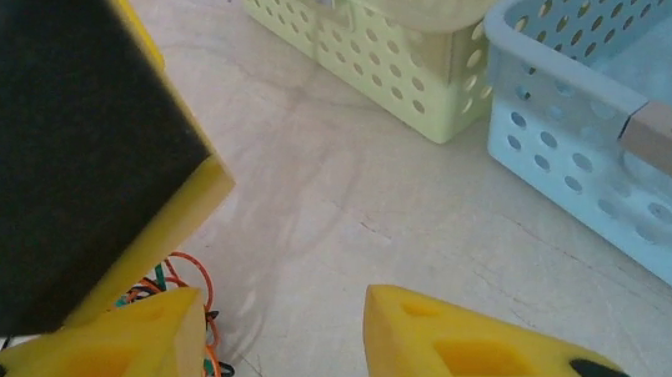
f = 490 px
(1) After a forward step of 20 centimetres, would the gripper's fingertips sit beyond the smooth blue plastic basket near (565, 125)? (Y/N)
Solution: Y
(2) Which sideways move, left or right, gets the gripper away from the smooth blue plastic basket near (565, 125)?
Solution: left
